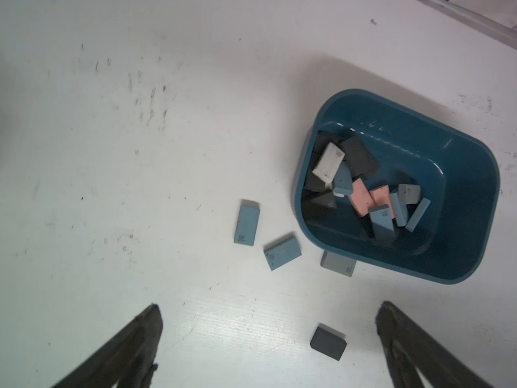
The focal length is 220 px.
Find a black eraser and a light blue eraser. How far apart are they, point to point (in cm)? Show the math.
Black eraser: at (329, 344), depth: about 29.1 cm
Light blue eraser: at (424, 204), depth: about 29.5 cm
Offset across the image: about 21.7 cm
Depth offset = 29.5 - 29.1 = 0.4 cm
Straight-line distance = sqrt(offset across the image^2 + depth offset^2) = sqrt(21.7^2 + 0.4^2) = 21.7 cm
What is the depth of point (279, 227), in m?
0.285
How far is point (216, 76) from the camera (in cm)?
27.0
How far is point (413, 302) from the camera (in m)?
0.321
